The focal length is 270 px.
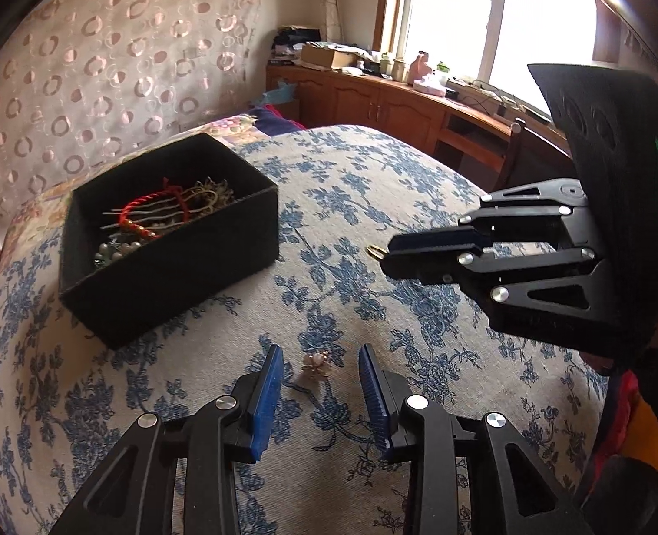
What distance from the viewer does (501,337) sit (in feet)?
0.503

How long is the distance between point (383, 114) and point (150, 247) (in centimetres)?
147.3

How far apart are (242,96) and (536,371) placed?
227.7cm

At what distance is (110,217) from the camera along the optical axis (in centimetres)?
16.4

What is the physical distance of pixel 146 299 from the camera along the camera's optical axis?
0.380 ft

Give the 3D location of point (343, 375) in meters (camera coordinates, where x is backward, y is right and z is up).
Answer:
(-0.129, 0.008, -0.055)

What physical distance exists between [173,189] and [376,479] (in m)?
0.229

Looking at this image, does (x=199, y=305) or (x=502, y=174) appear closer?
(x=199, y=305)

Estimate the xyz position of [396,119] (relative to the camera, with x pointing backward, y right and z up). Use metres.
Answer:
(-1.223, 0.355, 0.783)

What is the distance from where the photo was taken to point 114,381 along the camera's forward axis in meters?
0.105

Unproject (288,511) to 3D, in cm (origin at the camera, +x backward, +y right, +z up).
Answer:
(-7.9, -1.7, -10.6)

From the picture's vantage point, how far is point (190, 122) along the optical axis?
1.599 metres

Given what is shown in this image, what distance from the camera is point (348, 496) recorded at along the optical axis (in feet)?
0.285

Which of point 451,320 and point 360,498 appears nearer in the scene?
point 360,498

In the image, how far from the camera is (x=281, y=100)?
5.069ft

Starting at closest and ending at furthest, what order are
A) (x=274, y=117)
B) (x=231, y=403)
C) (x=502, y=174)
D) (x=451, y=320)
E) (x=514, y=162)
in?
(x=231, y=403) → (x=451, y=320) → (x=514, y=162) → (x=502, y=174) → (x=274, y=117)

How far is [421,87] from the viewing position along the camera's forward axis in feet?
3.538

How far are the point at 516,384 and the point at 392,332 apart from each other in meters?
0.095

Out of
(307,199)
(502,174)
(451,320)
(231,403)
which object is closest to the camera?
(231,403)

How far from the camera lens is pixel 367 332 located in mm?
148

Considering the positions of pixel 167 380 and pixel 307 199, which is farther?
pixel 307 199

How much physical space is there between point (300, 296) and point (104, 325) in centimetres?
11.8

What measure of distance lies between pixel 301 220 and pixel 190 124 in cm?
202.3
